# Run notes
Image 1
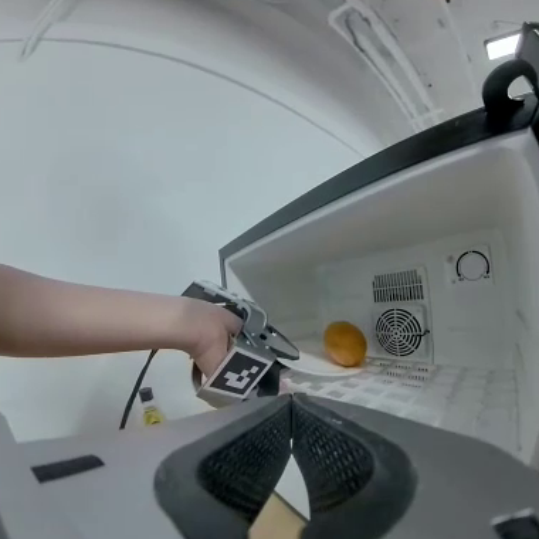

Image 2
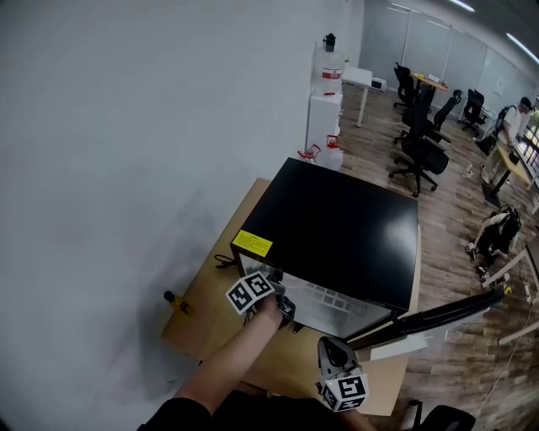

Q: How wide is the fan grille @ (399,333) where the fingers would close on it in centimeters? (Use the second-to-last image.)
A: 7.9
